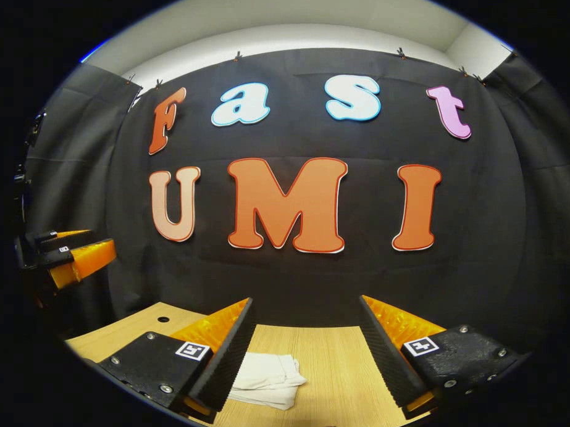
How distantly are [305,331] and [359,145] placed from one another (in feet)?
2.446

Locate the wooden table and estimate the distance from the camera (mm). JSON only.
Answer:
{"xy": [330, 370], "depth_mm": 375}

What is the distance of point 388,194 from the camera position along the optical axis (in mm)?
532

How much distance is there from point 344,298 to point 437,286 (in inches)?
13.38

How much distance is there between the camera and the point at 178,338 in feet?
0.244

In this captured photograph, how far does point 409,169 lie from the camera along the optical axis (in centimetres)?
51.5

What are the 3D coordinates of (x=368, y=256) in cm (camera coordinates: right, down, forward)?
(24.5, 13.8, 54.5)

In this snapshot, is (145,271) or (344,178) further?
(145,271)

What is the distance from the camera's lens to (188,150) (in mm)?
681

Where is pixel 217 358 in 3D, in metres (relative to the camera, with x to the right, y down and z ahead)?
(-0.031, 0.070, 0.062)

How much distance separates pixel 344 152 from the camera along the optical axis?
21.82 inches

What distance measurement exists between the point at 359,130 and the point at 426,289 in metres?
0.627

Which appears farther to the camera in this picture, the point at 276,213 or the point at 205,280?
the point at 205,280

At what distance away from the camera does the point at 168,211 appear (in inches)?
28.48

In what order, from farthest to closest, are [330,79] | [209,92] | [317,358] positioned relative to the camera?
[209,92] > [330,79] > [317,358]

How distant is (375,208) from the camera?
1.769 ft

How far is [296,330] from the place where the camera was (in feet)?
2.132

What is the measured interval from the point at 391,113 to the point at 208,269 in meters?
0.886
